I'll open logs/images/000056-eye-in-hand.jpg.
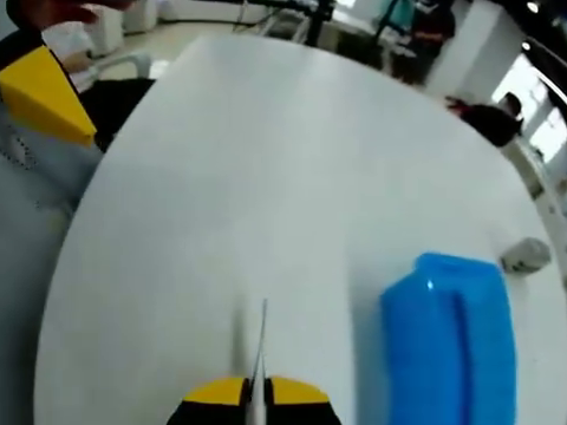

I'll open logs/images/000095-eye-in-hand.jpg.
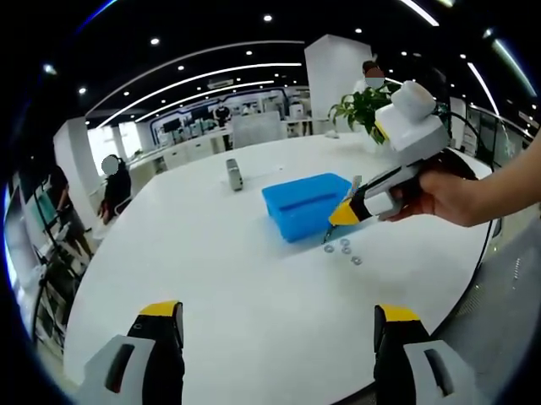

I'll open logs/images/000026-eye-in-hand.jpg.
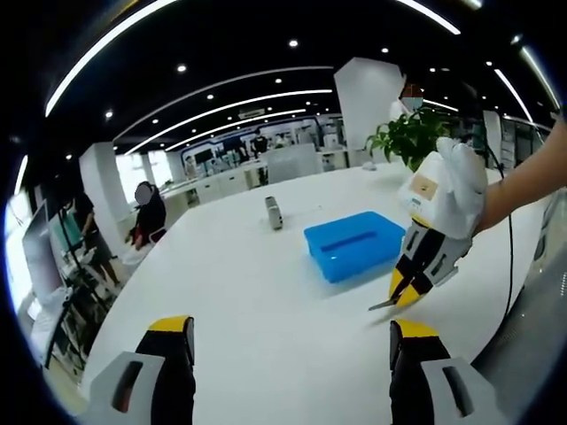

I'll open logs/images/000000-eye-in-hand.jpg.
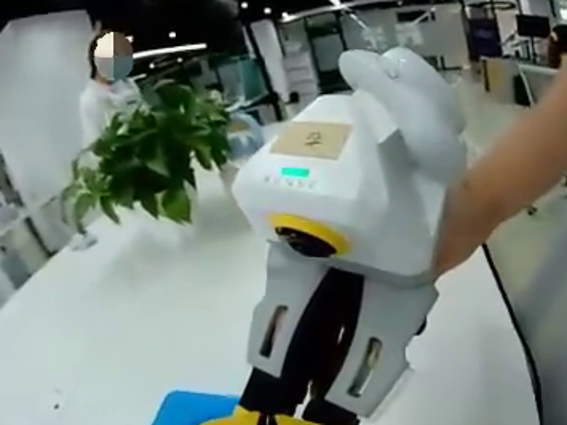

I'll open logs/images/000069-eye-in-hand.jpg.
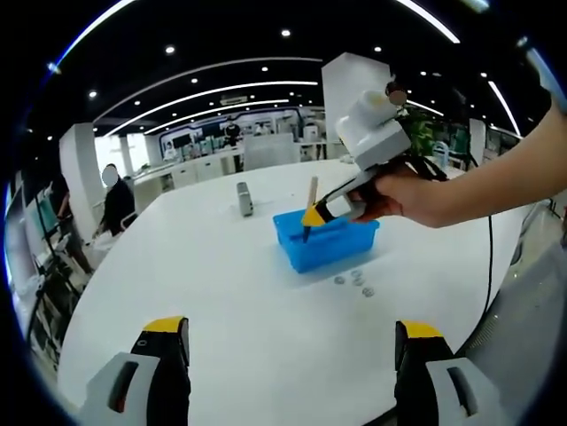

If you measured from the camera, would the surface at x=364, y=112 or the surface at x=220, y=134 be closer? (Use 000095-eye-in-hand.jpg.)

It looks like the surface at x=364, y=112 is nearer.

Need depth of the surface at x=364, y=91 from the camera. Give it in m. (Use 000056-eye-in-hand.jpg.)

I'd say 0.400 metres.

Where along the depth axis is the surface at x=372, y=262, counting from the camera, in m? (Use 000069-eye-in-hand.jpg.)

Maybe 0.301 metres.

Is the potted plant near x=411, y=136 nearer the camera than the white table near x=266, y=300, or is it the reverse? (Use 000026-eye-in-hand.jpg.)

Going with the white table.

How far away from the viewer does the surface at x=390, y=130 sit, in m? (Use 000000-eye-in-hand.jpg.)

About 0.097 metres from the camera.

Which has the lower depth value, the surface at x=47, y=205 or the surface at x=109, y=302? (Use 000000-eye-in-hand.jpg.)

The surface at x=109, y=302, I think.

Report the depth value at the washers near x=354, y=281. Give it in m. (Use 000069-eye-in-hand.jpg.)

Depth: 0.267 metres.

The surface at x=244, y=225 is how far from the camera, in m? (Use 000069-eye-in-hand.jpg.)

Estimated at 0.451 metres.

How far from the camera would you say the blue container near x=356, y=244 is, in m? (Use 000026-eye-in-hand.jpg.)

Approximately 0.382 metres.

